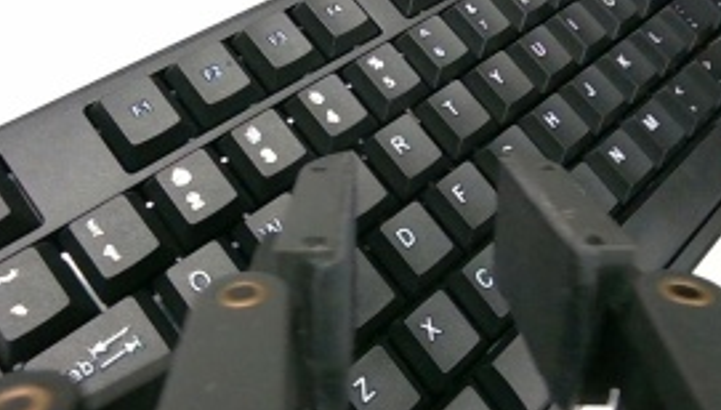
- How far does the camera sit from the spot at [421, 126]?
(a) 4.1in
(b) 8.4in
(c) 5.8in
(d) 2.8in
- (c)
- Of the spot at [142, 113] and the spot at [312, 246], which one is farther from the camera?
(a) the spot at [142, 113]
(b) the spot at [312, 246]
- (a)
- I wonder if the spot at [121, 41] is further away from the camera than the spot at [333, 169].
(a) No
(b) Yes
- (b)
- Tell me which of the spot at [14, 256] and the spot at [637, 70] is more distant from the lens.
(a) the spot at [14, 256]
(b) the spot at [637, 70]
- (b)
